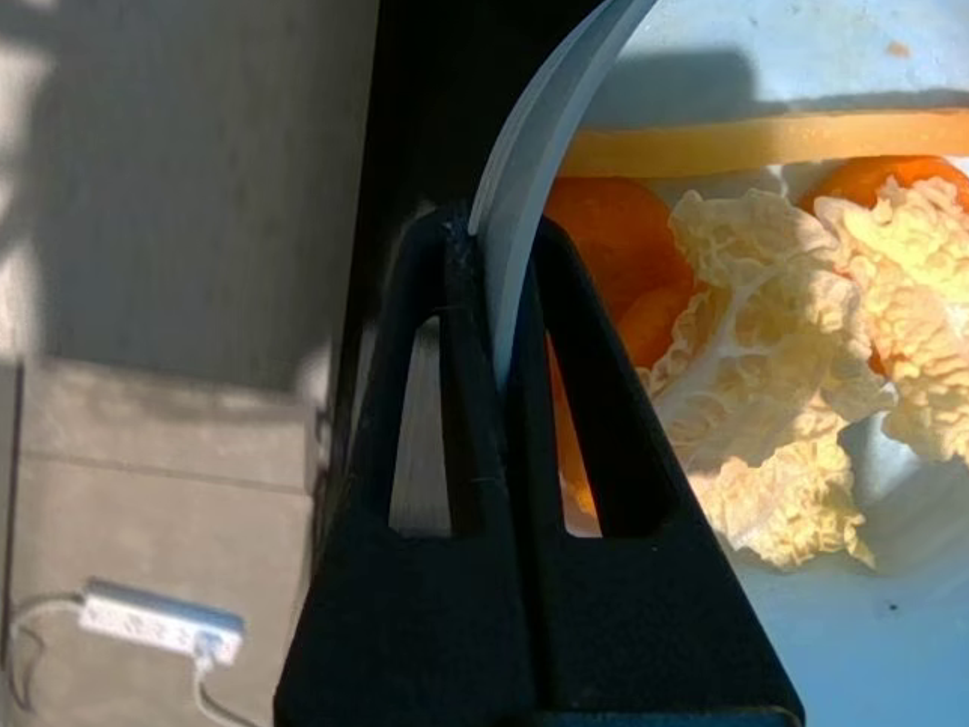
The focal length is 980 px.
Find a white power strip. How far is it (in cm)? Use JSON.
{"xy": [128, 614], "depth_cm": 127.1}
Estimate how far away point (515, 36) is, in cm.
23.1
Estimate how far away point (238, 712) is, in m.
1.373
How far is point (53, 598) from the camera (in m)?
1.282
